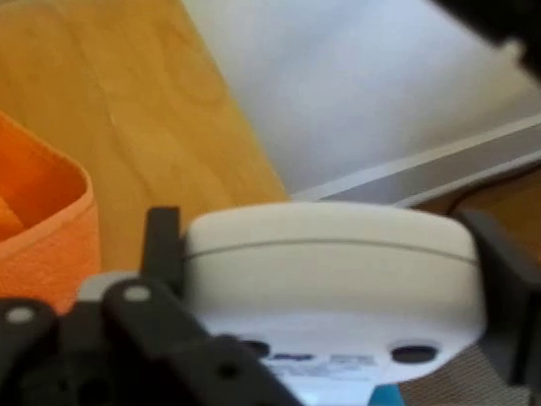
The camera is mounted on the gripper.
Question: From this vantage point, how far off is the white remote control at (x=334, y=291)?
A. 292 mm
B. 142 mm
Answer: B

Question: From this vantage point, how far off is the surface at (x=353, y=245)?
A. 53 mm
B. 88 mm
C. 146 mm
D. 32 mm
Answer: C

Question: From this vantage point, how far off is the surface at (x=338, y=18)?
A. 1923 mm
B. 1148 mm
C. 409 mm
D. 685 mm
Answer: D

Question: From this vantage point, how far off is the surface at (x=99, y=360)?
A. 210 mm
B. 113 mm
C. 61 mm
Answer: B

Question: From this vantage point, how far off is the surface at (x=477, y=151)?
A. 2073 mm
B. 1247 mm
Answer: B

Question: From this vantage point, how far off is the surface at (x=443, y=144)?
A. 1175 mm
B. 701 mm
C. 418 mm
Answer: A

